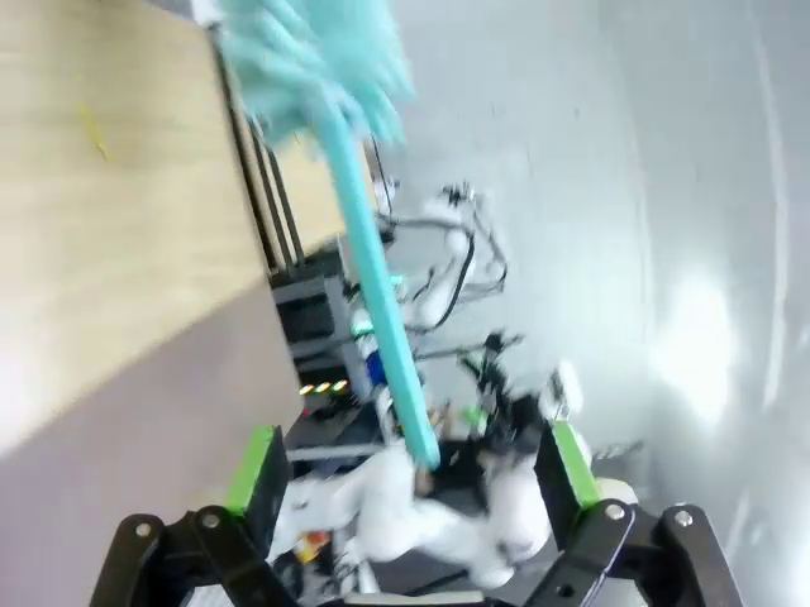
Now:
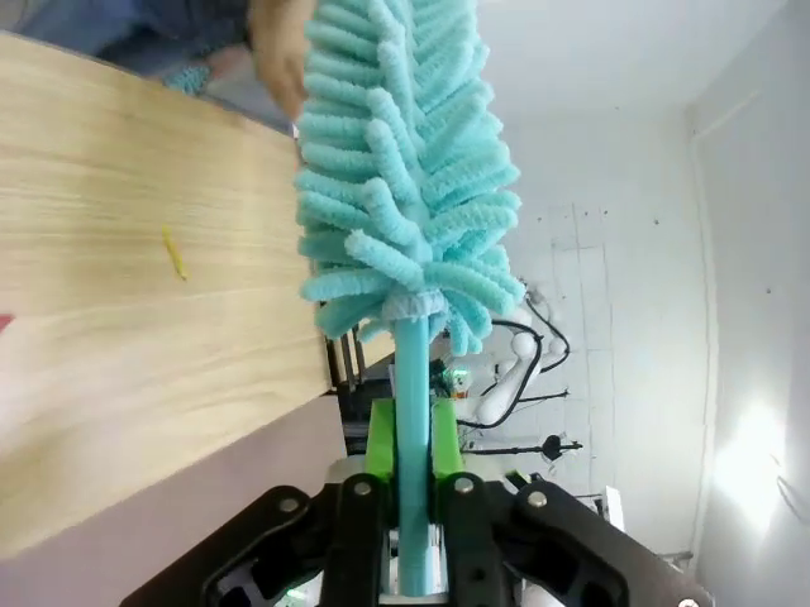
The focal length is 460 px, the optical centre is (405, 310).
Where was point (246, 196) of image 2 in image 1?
[161, 76]
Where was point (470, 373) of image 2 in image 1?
[405, 280]
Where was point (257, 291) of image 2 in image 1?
[180, 170]
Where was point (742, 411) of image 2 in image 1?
[680, 299]
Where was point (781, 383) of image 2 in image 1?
[718, 270]
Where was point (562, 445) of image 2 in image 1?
[503, 342]
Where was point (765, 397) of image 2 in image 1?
[702, 285]
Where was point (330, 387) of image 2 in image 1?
[267, 270]
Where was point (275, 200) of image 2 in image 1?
[191, 81]
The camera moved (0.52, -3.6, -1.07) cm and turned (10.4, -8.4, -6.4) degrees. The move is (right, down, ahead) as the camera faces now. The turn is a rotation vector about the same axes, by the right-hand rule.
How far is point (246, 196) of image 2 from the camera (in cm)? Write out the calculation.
Match in image 1: (161, 76)
Lens distortion: too large to triangulate
Estimated depth ≈ 26.9 cm
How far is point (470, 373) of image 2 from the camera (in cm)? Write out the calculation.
Match in image 1: (405, 280)
Lens distortion: small
Corrected for the turn = (405, 280) rotated by (-10.4, 8.4, 6.4) degrees = (472, 368)
Shift in y = 368 − 373 = -5 px, too small to triangulate
Estimated depth ≈ 279.8 cm
